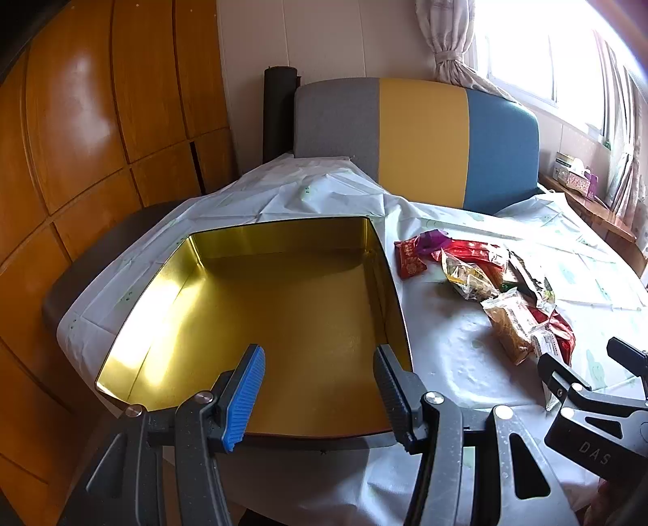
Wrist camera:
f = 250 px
From the lens, the point at column 390, row 276 is about twenty-three centimetres away.
The camera sees the point at column 311, row 210 at a depth of forty-seven centimetres.
Of the two, the point at column 506, row 273 and the point at column 249, row 244, the farther is the point at column 249, row 244.
